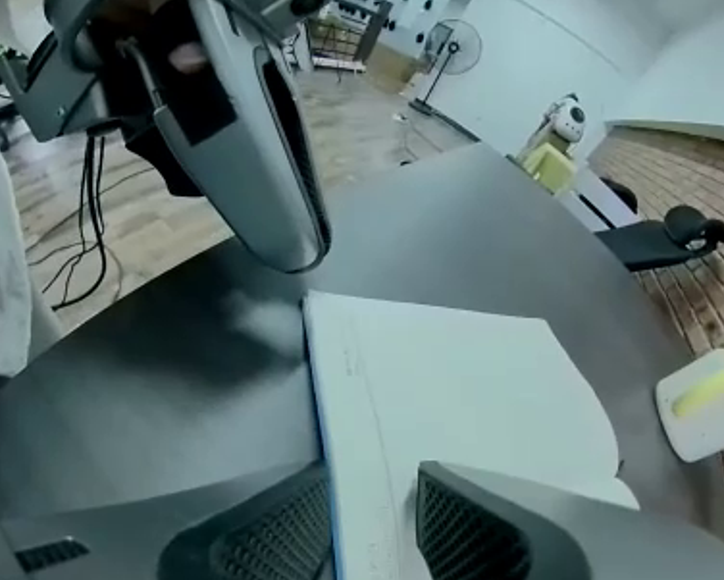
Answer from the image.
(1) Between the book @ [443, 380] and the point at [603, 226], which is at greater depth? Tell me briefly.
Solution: Looks like the point at [603, 226].
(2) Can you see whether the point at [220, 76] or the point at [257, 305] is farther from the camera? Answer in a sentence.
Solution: It would be the point at [257, 305].
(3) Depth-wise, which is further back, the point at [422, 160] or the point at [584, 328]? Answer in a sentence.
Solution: The point at [422, 160] is further.
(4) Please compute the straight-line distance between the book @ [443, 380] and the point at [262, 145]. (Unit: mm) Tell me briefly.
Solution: About 141 millimetres apart.
